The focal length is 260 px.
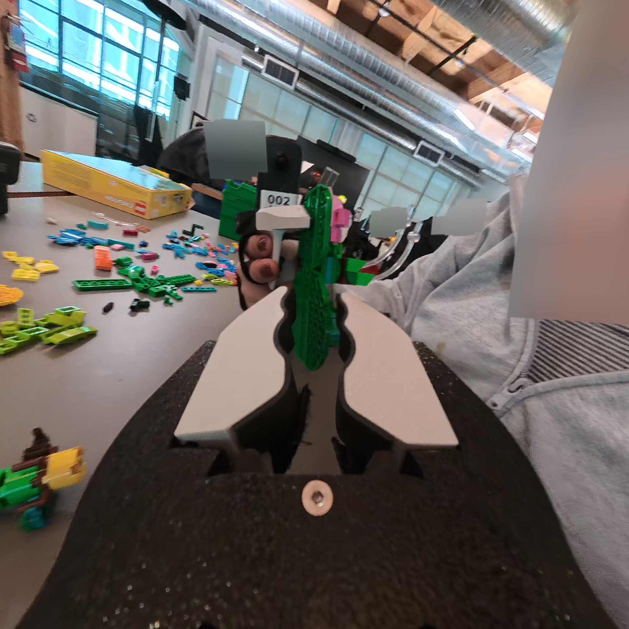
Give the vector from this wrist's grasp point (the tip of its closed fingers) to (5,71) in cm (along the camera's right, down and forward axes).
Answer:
(-269.7, -210.7, 215.9)

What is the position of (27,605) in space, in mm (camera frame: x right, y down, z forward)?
(-105, 106, 96)

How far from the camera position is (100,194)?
52.4 centimetres

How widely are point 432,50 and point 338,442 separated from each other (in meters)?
5.52

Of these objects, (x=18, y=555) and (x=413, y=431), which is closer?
(x=413, y=431)

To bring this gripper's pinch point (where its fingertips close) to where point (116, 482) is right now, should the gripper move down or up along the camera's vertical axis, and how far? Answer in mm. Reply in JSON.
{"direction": "down", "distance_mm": 45}

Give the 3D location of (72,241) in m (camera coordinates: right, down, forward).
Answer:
(-0.310, -0.093, 0.338)

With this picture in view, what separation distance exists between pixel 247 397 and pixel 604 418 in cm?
20.0

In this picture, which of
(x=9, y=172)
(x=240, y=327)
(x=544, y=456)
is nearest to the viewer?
(x=240, y=327)

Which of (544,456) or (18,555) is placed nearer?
(18,555)

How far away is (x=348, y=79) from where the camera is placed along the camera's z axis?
4.29 meters

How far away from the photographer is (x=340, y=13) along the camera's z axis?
387.5 centimetres

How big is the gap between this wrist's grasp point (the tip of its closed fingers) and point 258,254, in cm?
8.1

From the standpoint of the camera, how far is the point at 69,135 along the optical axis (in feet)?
10.95

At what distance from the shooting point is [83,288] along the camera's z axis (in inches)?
10.44

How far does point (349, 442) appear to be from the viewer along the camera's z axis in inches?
2.94

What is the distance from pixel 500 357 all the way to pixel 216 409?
22.0cm

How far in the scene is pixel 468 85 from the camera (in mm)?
4109

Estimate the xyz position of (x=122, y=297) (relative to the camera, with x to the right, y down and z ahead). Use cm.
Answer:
(-20.5, -1.8, 28.2)

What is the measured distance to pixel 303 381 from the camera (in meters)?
0.28

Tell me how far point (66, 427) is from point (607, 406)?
1.018ft

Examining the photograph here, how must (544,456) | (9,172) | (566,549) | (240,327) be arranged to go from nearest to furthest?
(566,549), (240,327), (544,456), (9,172)

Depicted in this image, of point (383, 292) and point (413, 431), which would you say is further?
point (383, 292)

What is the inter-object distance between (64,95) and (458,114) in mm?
5919

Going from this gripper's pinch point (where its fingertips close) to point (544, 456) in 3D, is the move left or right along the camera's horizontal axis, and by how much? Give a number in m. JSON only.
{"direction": "right", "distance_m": 0.144}

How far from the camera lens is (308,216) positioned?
157 mm
